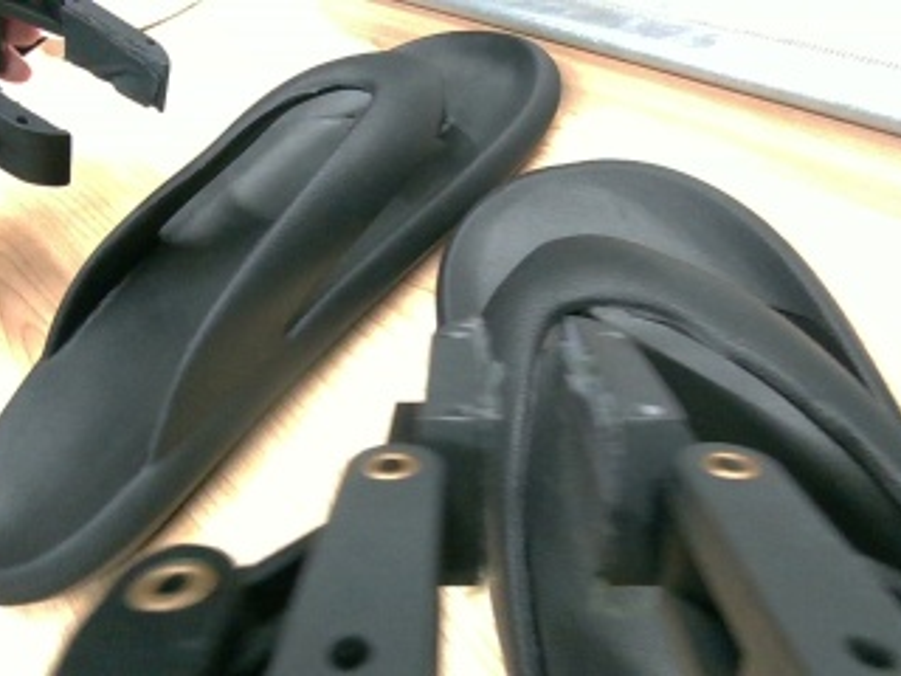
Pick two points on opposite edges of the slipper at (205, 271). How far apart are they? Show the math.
True size ≈ 8.6 cm
Endpoints: (140, 206), (305, 371)
Size in the image = sqrt((305 - 140)^2 + (371 - 206)^2) = 233 px
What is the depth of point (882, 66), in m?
0.218
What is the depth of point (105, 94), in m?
0.383
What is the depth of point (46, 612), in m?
0.207
